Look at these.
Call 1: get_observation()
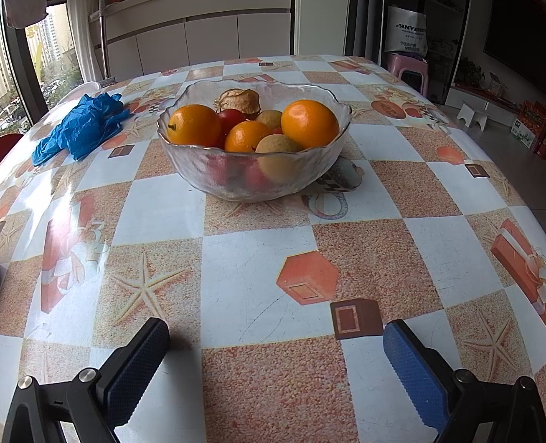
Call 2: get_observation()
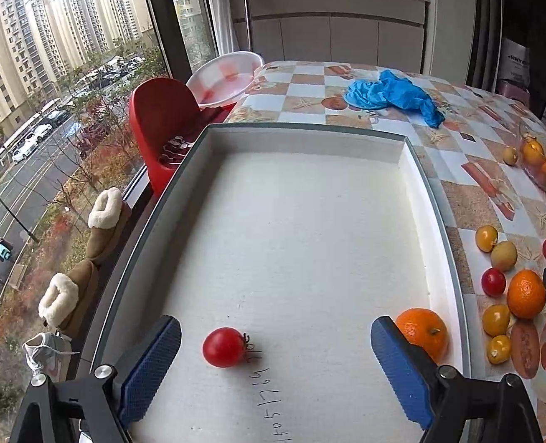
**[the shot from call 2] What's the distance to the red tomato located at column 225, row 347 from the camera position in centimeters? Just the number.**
12.3

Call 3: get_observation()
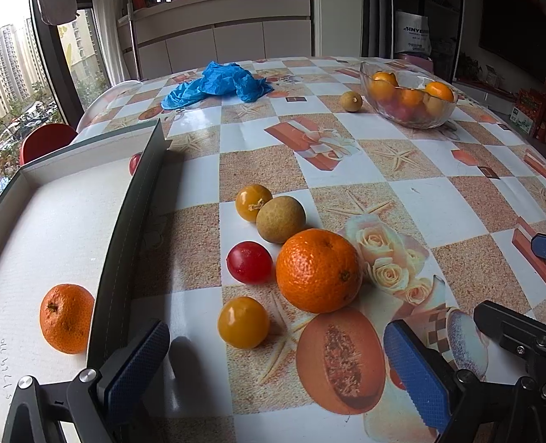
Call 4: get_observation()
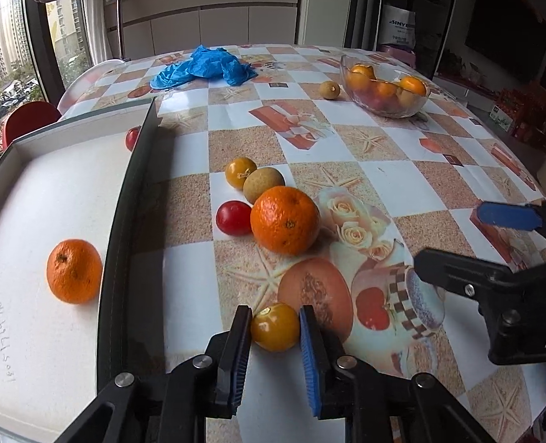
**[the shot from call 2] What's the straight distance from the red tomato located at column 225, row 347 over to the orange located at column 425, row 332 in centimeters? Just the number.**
10.9

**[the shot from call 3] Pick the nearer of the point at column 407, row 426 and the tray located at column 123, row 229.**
point at column 407, row 426

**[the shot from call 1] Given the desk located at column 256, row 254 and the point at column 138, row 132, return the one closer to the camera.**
desk located at column 256, row 254

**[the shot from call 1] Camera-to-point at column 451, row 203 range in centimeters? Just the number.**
16.5

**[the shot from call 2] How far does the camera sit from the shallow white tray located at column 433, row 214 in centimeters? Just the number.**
16.4

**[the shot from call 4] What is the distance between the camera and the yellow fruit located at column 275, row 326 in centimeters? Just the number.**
10.5

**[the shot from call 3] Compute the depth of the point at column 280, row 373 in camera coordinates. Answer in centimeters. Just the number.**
9.7

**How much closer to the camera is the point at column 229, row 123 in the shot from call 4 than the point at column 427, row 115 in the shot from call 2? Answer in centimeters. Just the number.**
5.3

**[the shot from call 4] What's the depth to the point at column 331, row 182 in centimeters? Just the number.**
19.3

